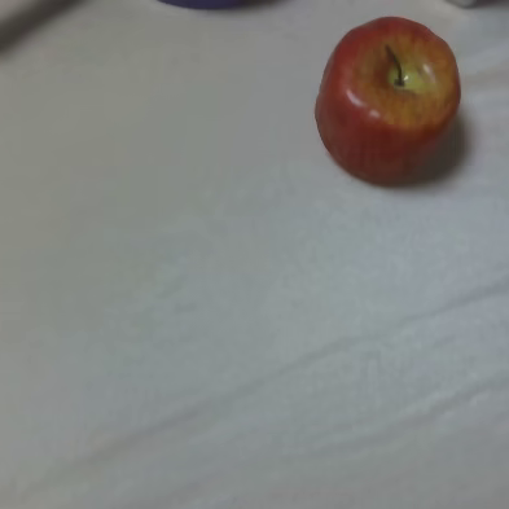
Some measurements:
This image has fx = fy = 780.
Find the true width of the red apple. Use centimeters. Just the number. Answer: 6.9
From where this photo was taken, how far away is the red apple, in centimeters? Just the number. Answer: 38.4
